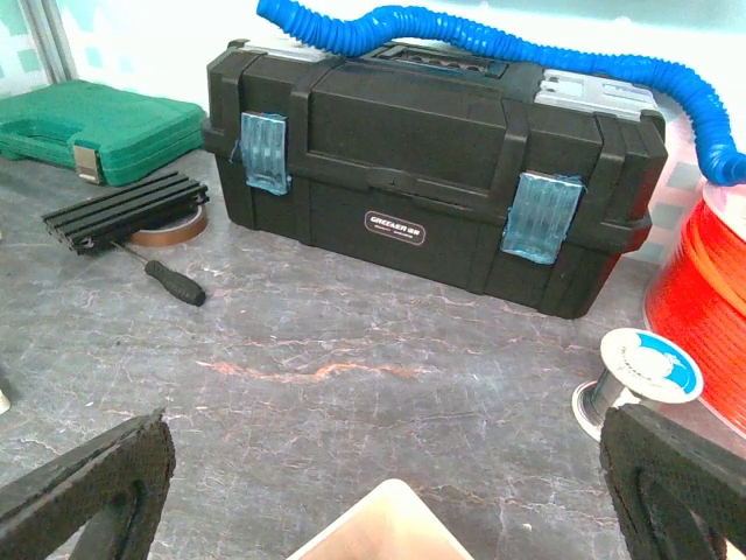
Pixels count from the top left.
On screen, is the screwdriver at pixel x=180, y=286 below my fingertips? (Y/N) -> N
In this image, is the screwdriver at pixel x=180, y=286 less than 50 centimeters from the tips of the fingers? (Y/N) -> Y
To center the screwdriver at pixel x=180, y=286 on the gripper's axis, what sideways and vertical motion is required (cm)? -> Left by 17.4 centimeters and down by 11.4 centimeters
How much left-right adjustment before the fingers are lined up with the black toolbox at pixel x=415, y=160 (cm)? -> Right by 3.1 centimeters
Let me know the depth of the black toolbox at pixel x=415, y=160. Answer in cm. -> 37.5 centimeters
